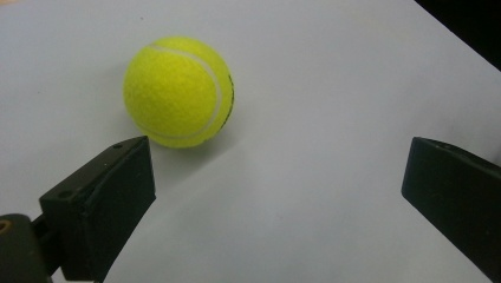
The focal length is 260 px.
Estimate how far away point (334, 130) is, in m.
0.23
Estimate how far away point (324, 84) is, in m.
0.25
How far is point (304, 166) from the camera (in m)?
0.20
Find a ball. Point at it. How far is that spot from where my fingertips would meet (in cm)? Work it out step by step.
Where the fingertips would meet: at (273, 146), depth ≈ 11.2 cm
Ball: at (177, 91), depth ≈ 13.0 cm
Ahead = object depth − fingertip depth = 13.0 − 11.2 = 1.8 cm
Right of the fingertips ≈ -4.7 cm
Down from the fingertips ≈ -2.8 cm
Straight-line distance = √(ahead² + right² + down²) = √(1.8² + (-4.7)² + (-2.8)²) = 5.8 cm
